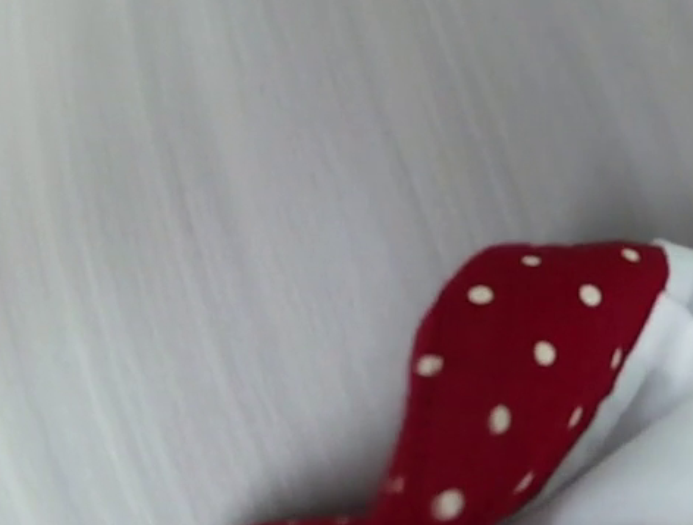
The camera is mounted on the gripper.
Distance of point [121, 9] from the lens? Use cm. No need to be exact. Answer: 16 centimeters
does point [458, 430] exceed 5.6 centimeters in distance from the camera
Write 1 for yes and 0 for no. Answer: 1
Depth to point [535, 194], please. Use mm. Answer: 132 millimeters
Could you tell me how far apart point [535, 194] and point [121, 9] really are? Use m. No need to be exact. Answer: 0.13 meters
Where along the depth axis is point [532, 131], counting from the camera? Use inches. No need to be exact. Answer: 5 inches
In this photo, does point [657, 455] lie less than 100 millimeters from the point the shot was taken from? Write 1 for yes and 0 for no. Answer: 1
